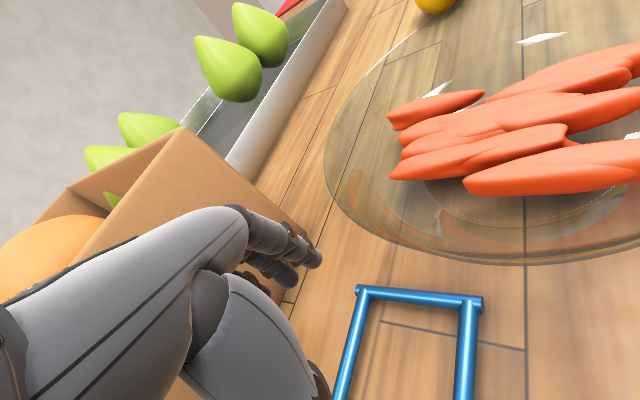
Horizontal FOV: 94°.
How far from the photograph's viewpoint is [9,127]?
13.442 ft

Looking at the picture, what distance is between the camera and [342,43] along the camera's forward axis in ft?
2.76

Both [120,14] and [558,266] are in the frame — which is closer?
[558,266]

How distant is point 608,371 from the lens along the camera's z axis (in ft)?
0.61

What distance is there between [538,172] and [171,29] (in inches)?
289.63

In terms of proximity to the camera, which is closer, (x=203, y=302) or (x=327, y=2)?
(x=203, y=302)

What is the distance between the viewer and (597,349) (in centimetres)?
19.6

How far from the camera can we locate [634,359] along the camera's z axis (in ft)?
0.60

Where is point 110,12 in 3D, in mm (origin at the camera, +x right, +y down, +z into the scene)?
(-3636, -3255, 5150)

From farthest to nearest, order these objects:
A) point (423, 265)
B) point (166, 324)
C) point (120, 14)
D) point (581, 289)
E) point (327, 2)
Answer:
point (120, 14) > point (327, 2) > point (423, 265) > point (581, 289) > point (166, 324)

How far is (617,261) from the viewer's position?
216 mm

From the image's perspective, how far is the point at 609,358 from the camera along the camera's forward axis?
19.0cm

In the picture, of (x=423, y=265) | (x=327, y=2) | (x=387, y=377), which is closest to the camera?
(x=387, y=377)

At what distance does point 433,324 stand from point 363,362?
75 millimetres

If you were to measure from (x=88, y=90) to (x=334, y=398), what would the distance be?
20.445 ft

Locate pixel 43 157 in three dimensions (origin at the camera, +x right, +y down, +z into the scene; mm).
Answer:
(-4043, -621, 4338)

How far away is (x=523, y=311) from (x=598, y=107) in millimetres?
175

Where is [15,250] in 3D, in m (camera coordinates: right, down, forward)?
(-0.439, 0.073, 0.427)

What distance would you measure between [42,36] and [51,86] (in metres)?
0.74

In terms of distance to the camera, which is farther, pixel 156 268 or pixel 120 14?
pixel 120 14

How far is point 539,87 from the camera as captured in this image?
0.28m

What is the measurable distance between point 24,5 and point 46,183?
260.5 centimetres

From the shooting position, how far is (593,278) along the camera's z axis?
0.22 metres
